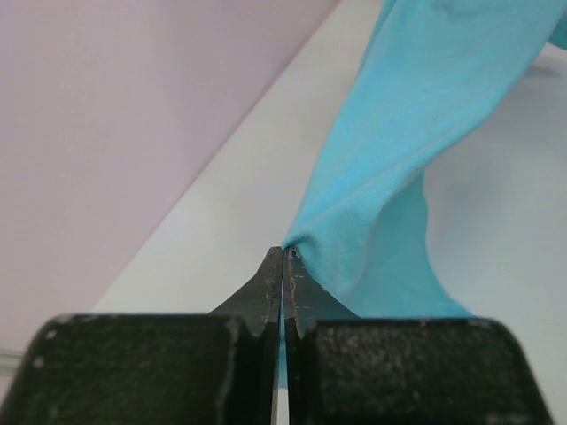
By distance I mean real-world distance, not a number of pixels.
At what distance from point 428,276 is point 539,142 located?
18.9 cm

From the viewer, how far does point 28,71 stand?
45.2 cm

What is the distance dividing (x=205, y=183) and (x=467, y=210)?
1.434ft

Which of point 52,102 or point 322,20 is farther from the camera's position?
point 322,20

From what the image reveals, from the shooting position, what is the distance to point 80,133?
0.520 metres

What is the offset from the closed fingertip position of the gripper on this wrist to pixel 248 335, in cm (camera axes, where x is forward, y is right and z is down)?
(-10.6, -0.3, -0.3)

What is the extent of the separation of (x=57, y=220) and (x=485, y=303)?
24.00 inches

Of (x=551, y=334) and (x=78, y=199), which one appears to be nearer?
(x=551, y=334)

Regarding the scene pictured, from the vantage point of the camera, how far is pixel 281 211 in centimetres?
51.1

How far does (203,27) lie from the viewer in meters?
0.560

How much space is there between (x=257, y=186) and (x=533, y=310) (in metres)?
0.392

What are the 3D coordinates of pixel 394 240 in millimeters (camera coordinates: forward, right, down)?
(389, 122, 28)

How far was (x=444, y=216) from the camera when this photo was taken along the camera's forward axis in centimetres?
38.3

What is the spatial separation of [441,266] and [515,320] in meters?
0.079

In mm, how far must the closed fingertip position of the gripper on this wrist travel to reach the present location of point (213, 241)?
424

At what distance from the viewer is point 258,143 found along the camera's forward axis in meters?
0.608

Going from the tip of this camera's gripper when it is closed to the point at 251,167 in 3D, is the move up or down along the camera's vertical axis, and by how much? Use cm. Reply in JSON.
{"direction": "up", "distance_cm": 9.9}

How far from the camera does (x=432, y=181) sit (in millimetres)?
408

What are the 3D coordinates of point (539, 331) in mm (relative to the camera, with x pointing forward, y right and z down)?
(296, 219, 101)

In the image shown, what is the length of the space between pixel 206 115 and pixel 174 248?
0.808 feet

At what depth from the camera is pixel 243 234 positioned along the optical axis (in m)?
0.529

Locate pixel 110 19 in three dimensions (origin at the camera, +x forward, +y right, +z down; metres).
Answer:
(0.481, -0.247, -0.274)

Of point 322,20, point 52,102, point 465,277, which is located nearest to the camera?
point 465,277

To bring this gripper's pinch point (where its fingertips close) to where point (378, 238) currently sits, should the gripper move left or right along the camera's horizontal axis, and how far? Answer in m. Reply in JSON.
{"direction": "right", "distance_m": 0.107}

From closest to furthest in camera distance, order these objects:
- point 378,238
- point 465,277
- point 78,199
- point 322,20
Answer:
point 465,277 → point 378,238 → point 78,199 → point 322,20

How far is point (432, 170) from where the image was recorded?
415mm

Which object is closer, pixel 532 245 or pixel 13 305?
pixel 532 245
